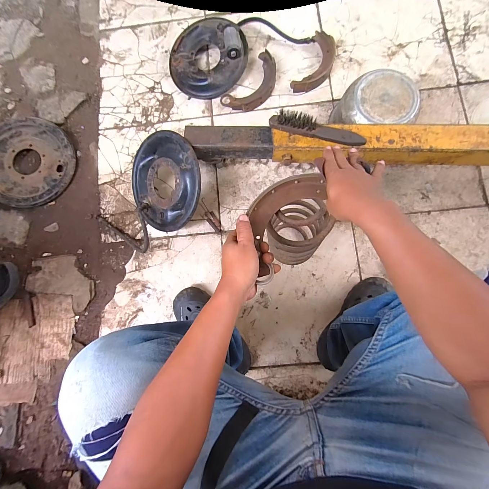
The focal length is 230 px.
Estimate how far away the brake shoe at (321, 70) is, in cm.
78.0
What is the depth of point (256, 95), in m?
0.769
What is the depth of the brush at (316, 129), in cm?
57.3
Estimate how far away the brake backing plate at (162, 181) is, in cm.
66.9
